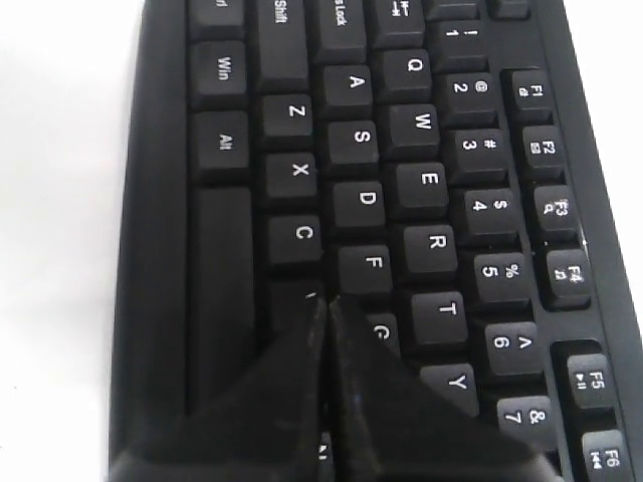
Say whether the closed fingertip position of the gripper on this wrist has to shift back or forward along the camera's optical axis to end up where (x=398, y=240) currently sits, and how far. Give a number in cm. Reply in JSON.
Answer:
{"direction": "forward", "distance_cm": 2.1}

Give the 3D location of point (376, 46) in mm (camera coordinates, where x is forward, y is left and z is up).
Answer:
(158, -18, 55)

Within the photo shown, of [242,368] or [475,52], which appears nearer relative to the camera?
[242,368]

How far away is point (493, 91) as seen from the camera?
0.154m

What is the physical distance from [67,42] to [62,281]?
0.264 ft

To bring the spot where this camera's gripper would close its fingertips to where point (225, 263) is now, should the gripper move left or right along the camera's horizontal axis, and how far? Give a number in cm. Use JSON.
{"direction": "left", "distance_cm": 2.8}

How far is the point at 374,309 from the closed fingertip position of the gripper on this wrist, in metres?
0.023

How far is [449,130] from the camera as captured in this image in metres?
0.152

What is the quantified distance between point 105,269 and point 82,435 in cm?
4.6

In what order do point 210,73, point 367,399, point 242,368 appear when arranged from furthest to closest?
point 210,73 > point 242,368 > point 367,399

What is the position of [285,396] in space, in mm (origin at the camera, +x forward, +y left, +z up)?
(72, 5, -25)

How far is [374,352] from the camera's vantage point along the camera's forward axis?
0.288 feet

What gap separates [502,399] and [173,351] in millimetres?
88

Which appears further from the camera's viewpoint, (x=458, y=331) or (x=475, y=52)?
(x=475, y=52)

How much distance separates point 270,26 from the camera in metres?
0.155

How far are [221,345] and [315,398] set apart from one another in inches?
2.50

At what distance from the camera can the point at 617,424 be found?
0.132 meters

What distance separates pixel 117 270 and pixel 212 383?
0.045m

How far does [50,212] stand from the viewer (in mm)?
153

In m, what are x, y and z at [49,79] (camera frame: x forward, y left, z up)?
(0.163, 0.088, 0.046)

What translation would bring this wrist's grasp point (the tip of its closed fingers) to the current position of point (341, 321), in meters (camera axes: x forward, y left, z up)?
(-0.020, -0.003, 0.013)

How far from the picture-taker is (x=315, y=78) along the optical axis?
154 mm

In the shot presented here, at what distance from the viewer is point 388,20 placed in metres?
0.158

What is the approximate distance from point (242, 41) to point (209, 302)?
0.266ft

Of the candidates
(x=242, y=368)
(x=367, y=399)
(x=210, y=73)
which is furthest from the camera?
(x=210, y=73)

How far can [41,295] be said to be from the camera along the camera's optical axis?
0.146m
